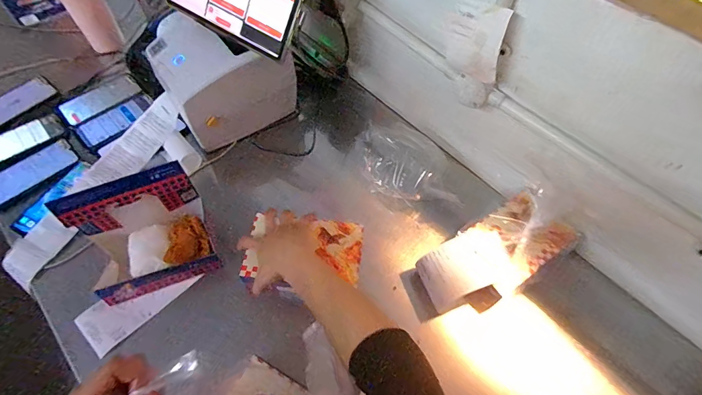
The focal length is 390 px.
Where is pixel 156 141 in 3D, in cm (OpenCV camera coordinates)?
(-36.4, -10.5, 73.7)

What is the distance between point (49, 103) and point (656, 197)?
1.062 meters

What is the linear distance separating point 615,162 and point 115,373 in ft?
1.981

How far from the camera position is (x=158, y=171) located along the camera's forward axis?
55.2 centimetres

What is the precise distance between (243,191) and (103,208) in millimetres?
309

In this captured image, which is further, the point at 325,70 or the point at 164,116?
the point at 325,70

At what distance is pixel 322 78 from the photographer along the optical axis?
2.674ft

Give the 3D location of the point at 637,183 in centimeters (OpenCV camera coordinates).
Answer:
(37.1, -1.9, 50.8)

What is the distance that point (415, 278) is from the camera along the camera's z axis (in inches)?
24.78

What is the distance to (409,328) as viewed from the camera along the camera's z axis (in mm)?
598

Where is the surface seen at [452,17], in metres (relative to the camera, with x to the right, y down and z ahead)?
(0.143, -0.253, 0.553)

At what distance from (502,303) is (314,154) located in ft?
1.586

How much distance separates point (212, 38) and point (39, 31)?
543mm

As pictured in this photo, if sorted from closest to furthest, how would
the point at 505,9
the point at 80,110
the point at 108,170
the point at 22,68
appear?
the point at 505,9, the point at 108,170, the point at 80,110, the point at 22,68

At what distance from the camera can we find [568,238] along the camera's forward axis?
23.62 inches

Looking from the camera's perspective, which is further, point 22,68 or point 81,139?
point 22,68

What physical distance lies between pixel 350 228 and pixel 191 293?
0.268m

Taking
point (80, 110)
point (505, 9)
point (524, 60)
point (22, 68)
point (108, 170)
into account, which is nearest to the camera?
point (505, 9)

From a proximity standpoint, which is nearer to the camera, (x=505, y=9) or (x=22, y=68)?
(x=505, y=9)

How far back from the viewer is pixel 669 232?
50.3cm

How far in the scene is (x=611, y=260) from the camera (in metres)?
0.602

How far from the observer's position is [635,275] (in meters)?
0.586

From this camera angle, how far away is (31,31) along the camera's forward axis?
88.9 centimetres
